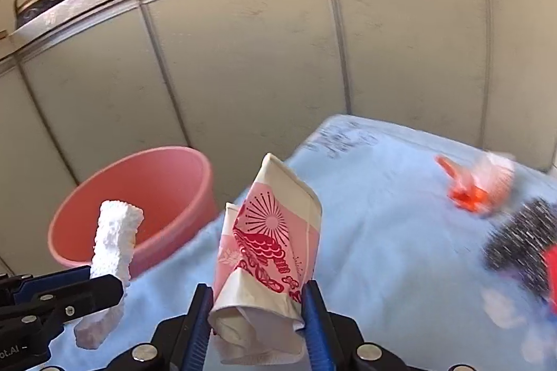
Question: quick depth q: does the pink-and-white printed paper wrapper need to go farther from the cam or closer to the cam to get to the pink bucket at (168, 182)?
Answer: farther

Question: From the camera's view, to reach the pink-and-white printed paper wrapper, which way must the pink bucket at (168, 182) travel horizontally?
Answer: right

Question: Looking at the gripper camera image, is the pink-and-white printed paper wrapper narrower than 1 in?
Answer: no

